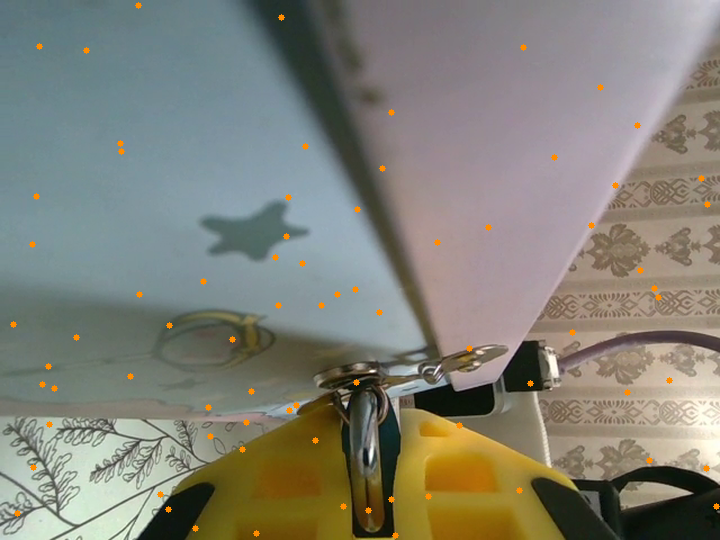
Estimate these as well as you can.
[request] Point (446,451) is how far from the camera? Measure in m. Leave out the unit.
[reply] 0.072
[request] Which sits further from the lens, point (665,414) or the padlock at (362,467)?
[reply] point (665,414)
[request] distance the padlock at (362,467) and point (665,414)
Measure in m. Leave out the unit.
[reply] 0.652
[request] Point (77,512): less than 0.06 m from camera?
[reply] no
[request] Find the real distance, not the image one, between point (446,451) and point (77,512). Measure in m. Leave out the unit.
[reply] 0.093
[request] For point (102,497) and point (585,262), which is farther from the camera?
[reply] point (585,262)
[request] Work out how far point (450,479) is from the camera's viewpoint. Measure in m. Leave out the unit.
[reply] 0.072
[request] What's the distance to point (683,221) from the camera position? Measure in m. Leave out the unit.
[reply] 0.547
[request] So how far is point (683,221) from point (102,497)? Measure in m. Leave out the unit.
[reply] 0.653
